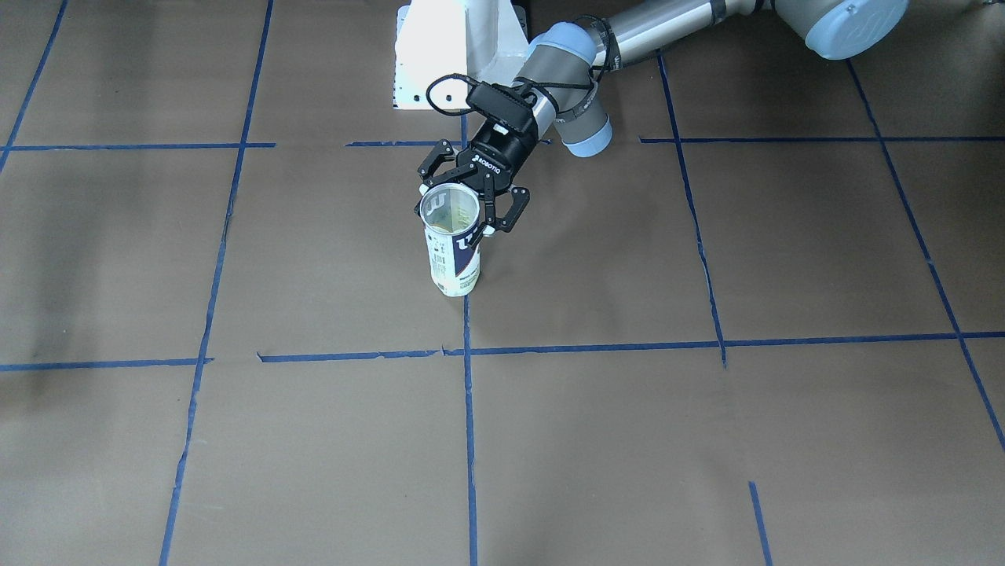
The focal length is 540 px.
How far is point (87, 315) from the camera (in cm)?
83.3
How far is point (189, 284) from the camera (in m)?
0.856
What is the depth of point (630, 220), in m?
0.948
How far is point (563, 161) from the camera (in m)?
0.988
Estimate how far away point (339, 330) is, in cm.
84.3
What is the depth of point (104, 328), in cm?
82.1
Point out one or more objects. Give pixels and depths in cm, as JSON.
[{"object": "clear tennis ball can", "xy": [450, 211], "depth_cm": 76.4}]
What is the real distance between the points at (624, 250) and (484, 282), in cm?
24.7
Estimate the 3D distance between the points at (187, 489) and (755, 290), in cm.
90.4
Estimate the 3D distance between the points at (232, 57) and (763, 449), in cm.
116.9
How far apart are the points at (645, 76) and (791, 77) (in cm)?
30.3
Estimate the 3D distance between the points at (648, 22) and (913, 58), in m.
0.699
